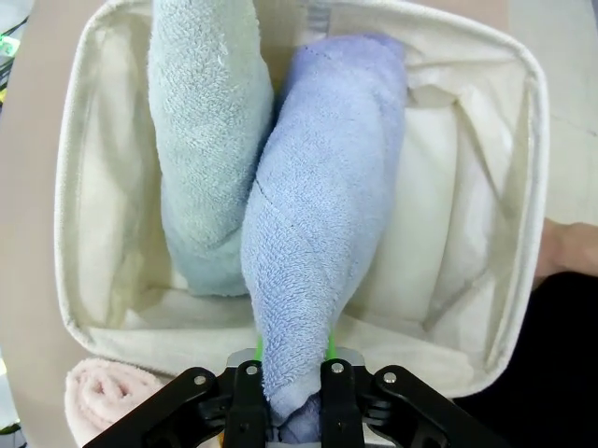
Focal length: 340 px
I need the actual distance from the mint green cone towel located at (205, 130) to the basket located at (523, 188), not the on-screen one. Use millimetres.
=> 189
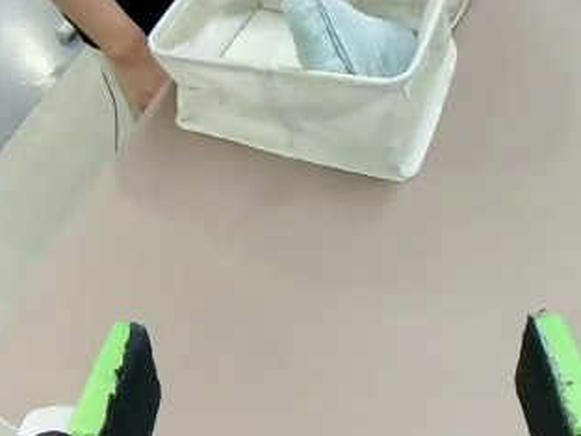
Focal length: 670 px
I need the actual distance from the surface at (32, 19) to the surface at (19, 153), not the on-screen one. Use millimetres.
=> 726
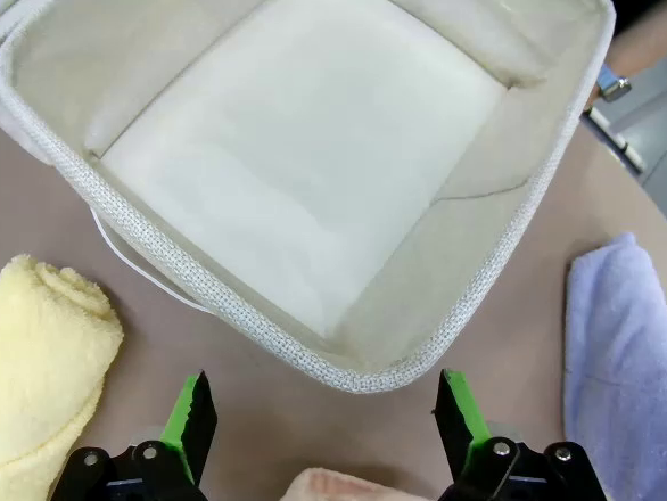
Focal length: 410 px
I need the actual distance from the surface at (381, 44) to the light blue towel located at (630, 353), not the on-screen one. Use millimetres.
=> 286
